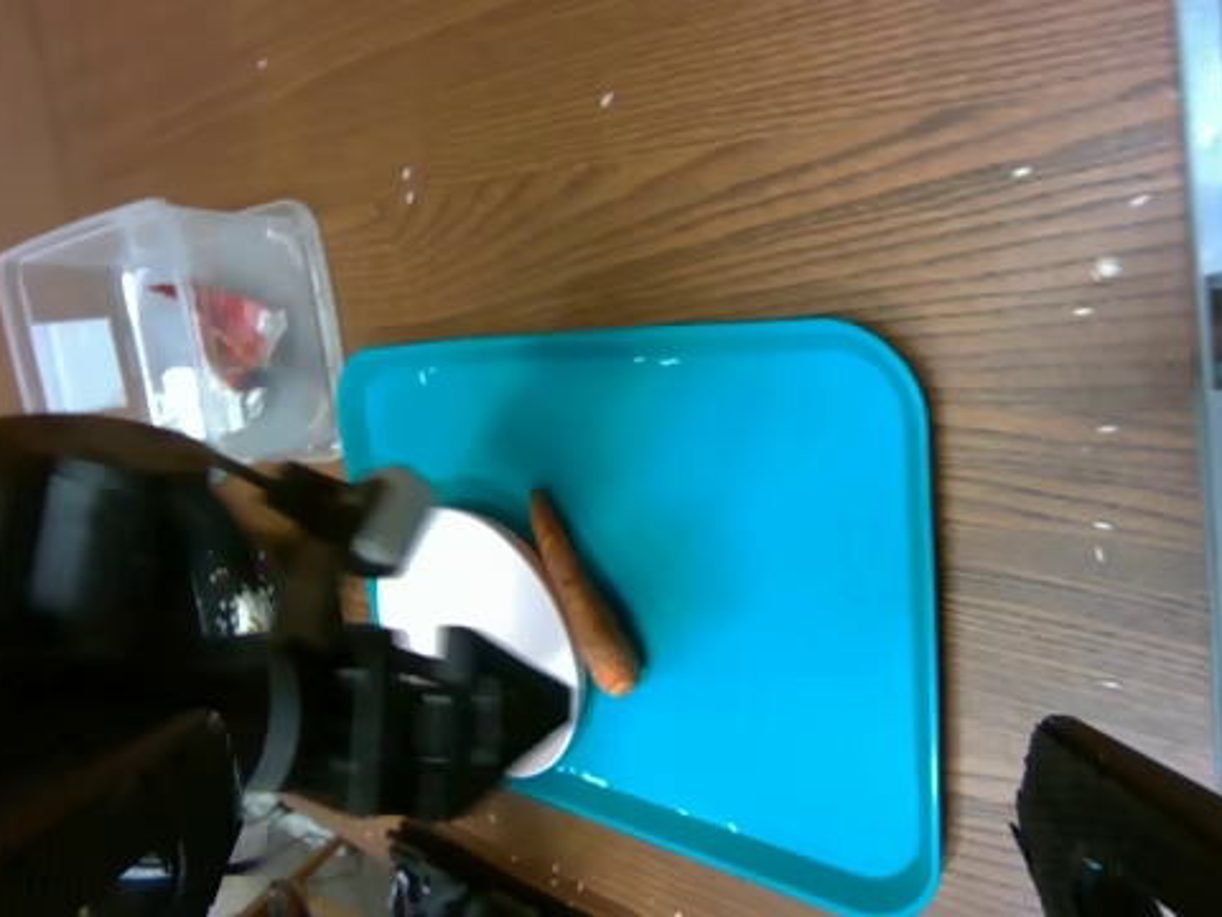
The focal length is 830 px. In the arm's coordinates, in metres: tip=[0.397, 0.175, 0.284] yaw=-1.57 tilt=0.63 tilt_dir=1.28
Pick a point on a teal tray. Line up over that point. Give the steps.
Teal tray: pixel (721, 441)
Where the gripper would land: (1051, 389)
Error right in the picture ≈ -0.147 m
Error up in the picture ≈ -0.042 m
Picture right, in the arm's axes = (cos(yaw), sin(yaw)) = (cos(-1.57), sin(-1.57)) = (0.001, -1.000)
Picture up, in the arm's axes = (-sin(yaw), cos(yaw)) = (1.000, 0.001)
Move = error right × picture right + error up × picture up = -0.147 × (0.001, -1.000) + (-0.042) × (1.000, 0.001) = (-0.042, 0.147) m
Goal = tip + move = (0.397, 0.175) + (-0.042, 0.147) = (0.355, 0.322) m
Length of the move = √((-0.042)² + 0.147²) = 0.153 m
Lined up to begin with (within 0.02 m)? 0.153 ≥ 0.02, so no
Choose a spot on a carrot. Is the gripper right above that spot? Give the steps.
Carrot: pixel (591, 622)
Where the gripper would land: (1051, 389)
Error right in the picture ≈ -0.214 m
Error up in the picture ≈ -0.153 m
Picture right, in the arm's axes = (cos(yaw), sin(yaw)) = (cos(-1.57), sin(-1.57)) = (0.001, -1.000)
Picture up, in the arm's axes = (-sin(yaw), cos(yaw)) = (1.000, 0.001)
Move = error right × picture right + error up × picture up = -0.214 × (0.001, -1.000) + (-0.153) × (1.000, 0.001) = (-0.153, 0.214) m
Goal = tip + move = (0.397, 0.175) + (-0.153, 0.214) = (0.244, 0.389) m
Length of the move = √((-0.153)² + 0.214²) = 0.263 m
Lined up (within 0.02 m)? 0.263 ≥ 0.02, so no
